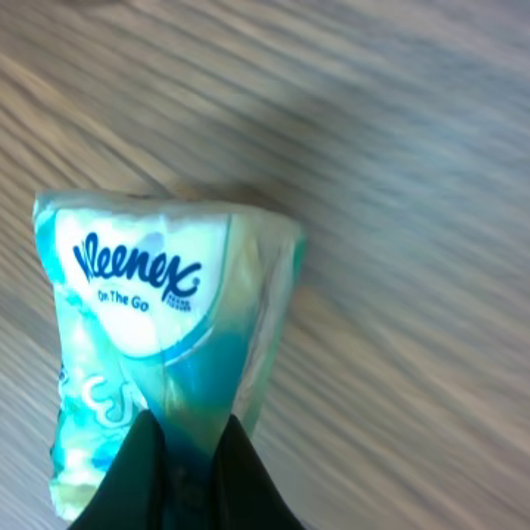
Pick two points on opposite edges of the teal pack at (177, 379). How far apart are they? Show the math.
Real size ~ 5.5 cm
Edges: (167, 201), (185, 500)
Apparent size = sqrt((185 - 167)**2 + (500 - 201)**2) = 300 px
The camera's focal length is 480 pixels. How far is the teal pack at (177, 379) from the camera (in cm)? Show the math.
Depth = focal length * real size / apparent size = 480 * 5.5 / 300 = 8.8 cm
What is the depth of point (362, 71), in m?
0.145
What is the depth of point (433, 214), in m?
0.146
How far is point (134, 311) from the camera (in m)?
0.085
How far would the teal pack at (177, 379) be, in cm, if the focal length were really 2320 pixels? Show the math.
Depth = focal length * real size / apparent size = 2320 * 5.5 / 300 = 42.5 cm
